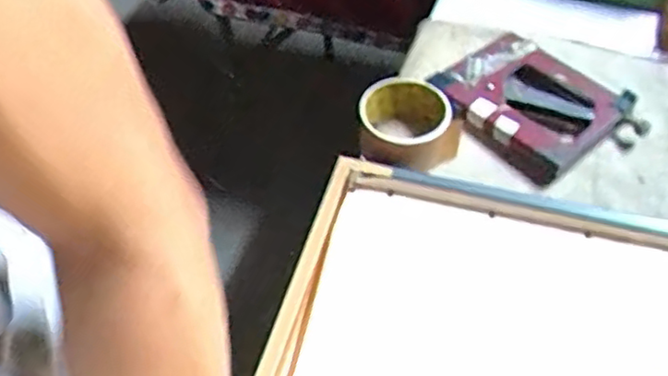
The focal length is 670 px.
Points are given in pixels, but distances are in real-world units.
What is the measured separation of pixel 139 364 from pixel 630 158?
0.517m

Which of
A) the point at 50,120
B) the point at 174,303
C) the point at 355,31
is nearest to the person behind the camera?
the point at 50,120

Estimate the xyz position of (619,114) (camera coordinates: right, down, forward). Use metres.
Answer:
(0.268, -0.069, 0.624)

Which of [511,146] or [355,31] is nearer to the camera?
[511,146]

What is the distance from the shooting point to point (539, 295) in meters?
0.616

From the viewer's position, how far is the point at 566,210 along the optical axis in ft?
1.836

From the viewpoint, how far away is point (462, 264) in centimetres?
62.5

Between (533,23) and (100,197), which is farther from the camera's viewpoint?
(533,23)

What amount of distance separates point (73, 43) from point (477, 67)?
535 mm

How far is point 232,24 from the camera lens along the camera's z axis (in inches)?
43.83

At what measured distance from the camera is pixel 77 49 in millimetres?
216

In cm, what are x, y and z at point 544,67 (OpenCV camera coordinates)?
(20.8, -11.9, 65.7)

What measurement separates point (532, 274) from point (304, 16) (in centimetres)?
58.4

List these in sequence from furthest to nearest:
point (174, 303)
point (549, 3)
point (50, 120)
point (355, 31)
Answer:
point (355, 31), point (549, 3), point (174, 303), point (50, 120)

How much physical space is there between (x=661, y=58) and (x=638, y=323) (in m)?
0.291

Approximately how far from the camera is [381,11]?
3.361 feet

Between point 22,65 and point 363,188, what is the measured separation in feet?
1.393

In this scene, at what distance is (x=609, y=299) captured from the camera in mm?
592

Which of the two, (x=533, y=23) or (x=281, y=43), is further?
(x=281, y=43)

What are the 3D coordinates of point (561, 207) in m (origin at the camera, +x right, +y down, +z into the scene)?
(0.191, 0.017, 0.560)

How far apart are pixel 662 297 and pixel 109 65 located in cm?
51.5

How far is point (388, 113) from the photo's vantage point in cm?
63.7

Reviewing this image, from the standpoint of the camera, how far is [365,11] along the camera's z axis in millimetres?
1024
